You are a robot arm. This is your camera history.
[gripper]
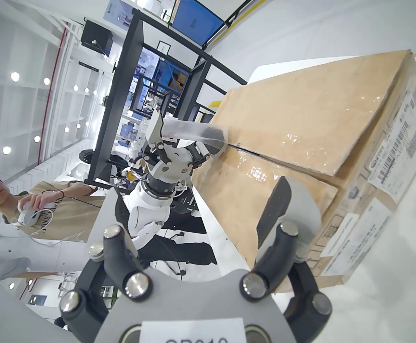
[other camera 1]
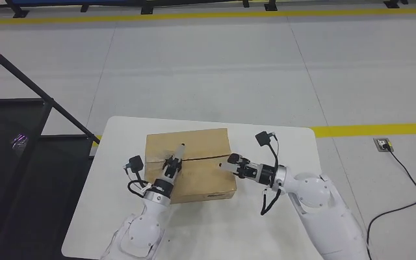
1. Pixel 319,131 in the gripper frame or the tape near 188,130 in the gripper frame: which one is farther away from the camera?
the tape near 188,130 in the gripper frame
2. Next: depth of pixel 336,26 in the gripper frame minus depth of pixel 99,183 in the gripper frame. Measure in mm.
approximately 213 millimetres
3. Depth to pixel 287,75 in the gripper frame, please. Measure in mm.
approximately 205 millimetres
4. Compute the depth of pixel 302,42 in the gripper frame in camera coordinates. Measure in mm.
approximately 1204 millimetres
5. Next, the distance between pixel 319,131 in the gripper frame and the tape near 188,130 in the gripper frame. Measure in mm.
approximately 191 millimetres
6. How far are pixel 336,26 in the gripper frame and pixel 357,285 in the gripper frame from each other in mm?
approximately 1571 millimetres
